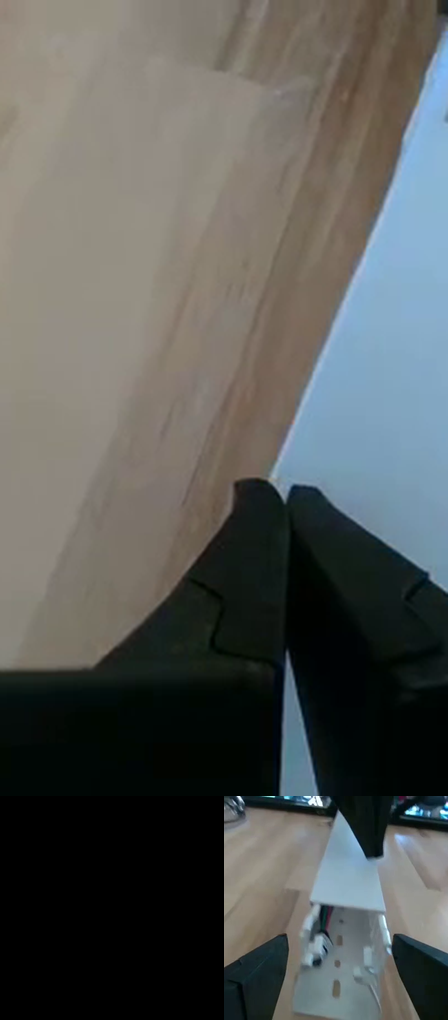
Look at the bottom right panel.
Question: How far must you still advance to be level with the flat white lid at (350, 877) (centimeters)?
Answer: 5.8 centimeters.

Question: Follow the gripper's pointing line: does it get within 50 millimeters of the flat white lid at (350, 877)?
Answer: Yes.

